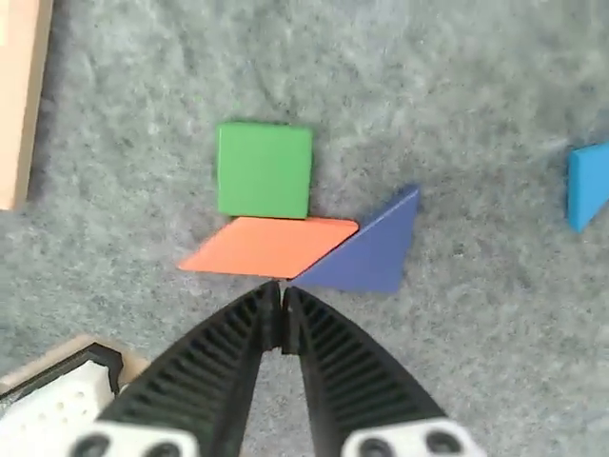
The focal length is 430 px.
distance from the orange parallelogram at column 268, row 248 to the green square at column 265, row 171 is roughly 3.2 cm
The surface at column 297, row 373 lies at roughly 21.2 cm from the camera.
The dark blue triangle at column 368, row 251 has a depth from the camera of 18.1 cm.
